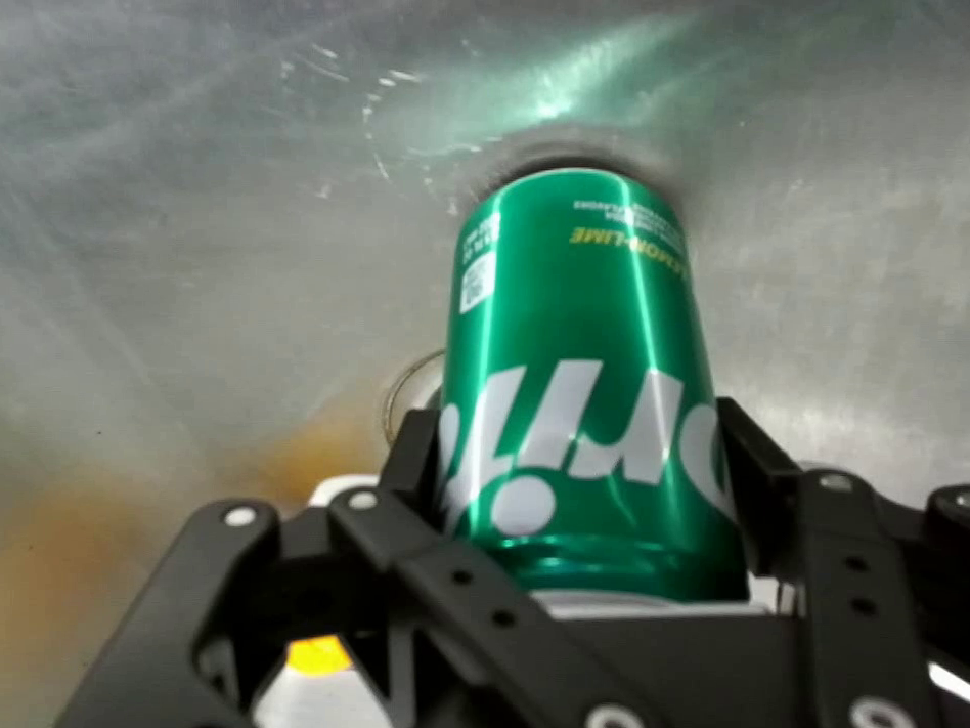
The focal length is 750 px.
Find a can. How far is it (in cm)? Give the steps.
Pixel: (579, 328)
Edge pixels: (441, 414), (708, 374)
Span in the image = √((708 − 441)² + (414 − 374)²) = 270 px
Actual span ≈ 4.9 cm
Depth = focal length × actual span ÷ span in the image = 750 × 4.9 ÷ 270 = 13.6 cm
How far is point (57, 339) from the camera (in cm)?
23.7
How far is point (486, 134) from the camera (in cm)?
16.3
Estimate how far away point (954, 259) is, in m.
0.162
